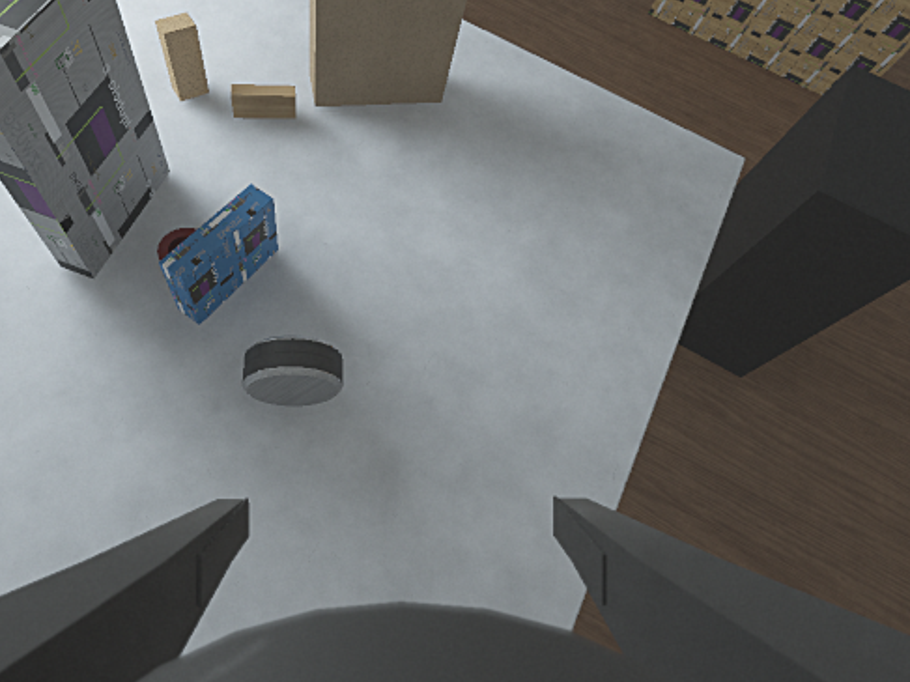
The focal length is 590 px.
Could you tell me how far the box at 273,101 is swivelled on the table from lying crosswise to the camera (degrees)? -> 9
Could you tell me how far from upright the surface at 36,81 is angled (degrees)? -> 0
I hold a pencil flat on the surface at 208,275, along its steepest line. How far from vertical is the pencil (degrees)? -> 0
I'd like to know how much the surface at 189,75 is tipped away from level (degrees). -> 90
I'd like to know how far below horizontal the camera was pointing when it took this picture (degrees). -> 62
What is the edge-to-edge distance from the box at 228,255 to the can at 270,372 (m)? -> 0.072
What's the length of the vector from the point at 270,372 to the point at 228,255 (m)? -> 0.130
